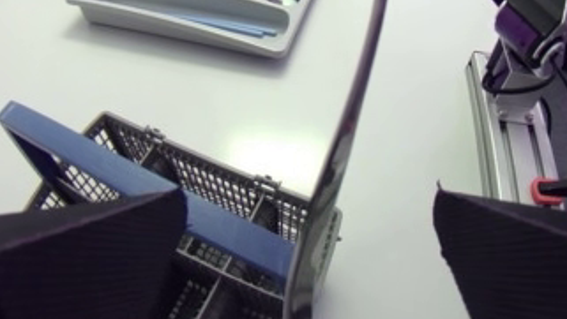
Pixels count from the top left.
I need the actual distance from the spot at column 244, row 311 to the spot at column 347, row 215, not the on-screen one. 141 millimetres
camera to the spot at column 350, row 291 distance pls The camera is 362 millimetres from the spot at column 350, row 291.
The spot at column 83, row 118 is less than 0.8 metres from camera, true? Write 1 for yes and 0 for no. 1
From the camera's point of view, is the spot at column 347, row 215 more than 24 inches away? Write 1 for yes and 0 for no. 0
